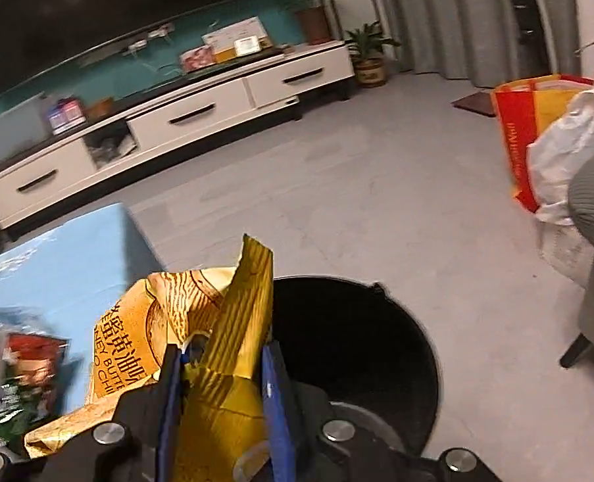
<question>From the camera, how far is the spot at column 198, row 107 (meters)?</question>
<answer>~1.829 meters</answer>
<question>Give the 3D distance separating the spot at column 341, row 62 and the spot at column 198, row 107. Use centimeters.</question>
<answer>~80.8 centimeters</answer>
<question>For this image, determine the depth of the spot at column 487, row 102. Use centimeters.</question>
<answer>~173.0 centimeters</answer>
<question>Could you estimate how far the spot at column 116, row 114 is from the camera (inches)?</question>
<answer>~66.4 inches</answer>
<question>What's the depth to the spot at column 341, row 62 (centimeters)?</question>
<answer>~202.9 centimeters</answer>
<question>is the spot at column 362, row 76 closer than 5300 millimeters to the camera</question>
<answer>yes</answer>
